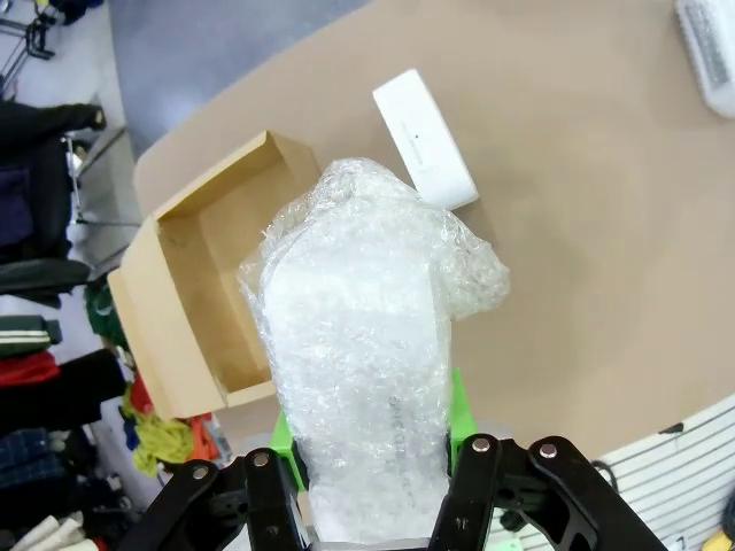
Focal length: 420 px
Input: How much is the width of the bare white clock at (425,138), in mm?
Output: 49 mm
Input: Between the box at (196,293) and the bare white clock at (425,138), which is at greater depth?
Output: the box
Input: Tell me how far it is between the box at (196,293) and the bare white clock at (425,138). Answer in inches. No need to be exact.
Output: 12 in
